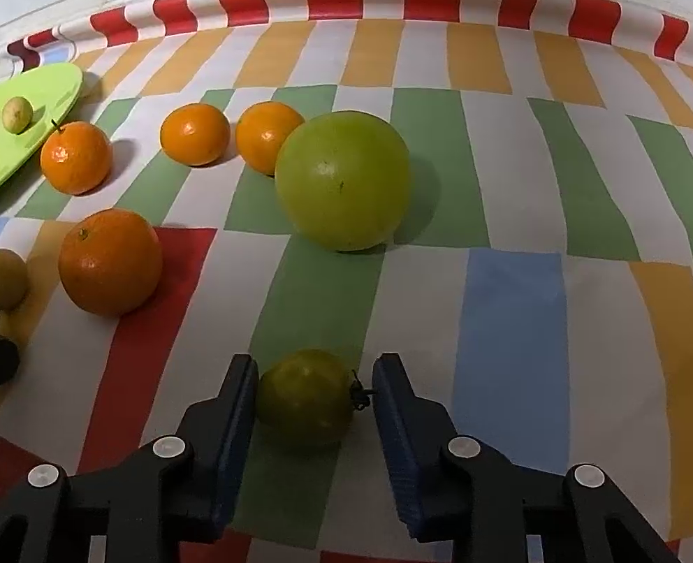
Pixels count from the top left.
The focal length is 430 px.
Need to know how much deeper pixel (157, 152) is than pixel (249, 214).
About 33 millimetres
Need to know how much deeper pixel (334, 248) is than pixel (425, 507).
About 85 millimetres
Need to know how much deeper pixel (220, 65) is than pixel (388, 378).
About 156 millimetres
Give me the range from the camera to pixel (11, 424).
About 124 millimetres
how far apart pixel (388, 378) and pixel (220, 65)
About 254 millimetres
